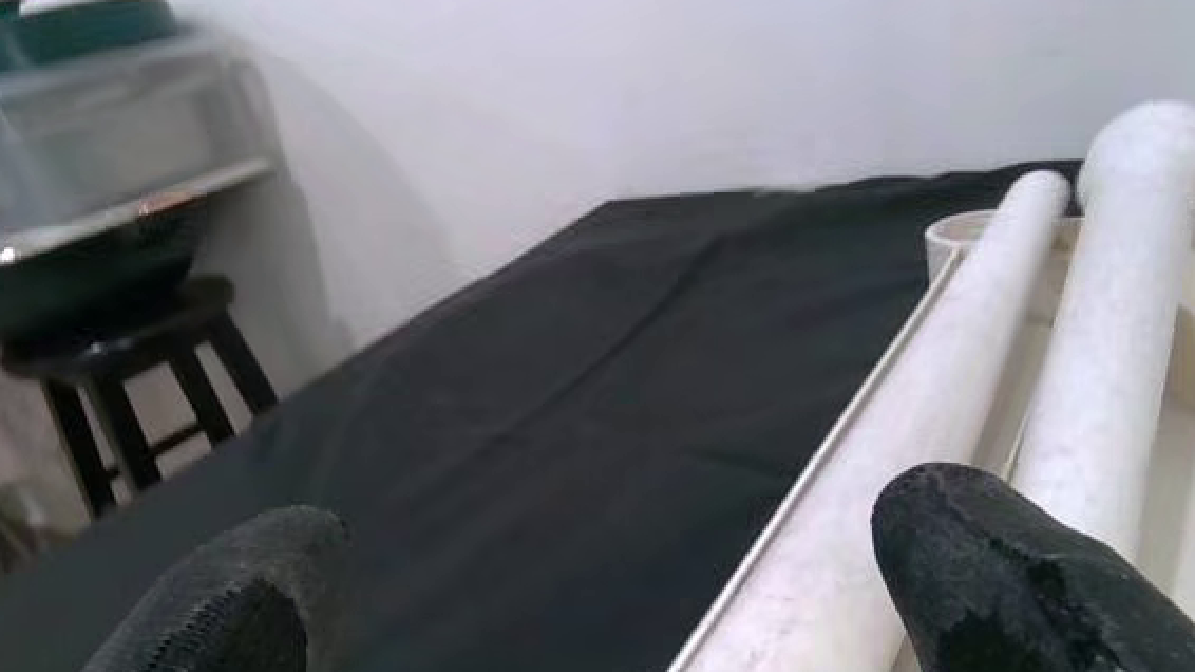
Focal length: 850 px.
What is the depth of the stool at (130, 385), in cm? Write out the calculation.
True size ≈ 23.8 cm
Endpoints: (58, 428), (235, 325)
Apparent size = √((235 − 58)² + (428 − 325)²) = 205 px
Depth = focal length × true size / apparent size = 850 × 23.8 / 205 = 98.7 cm
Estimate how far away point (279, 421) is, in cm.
51.5
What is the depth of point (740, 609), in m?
0.192
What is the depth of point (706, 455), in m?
0.370
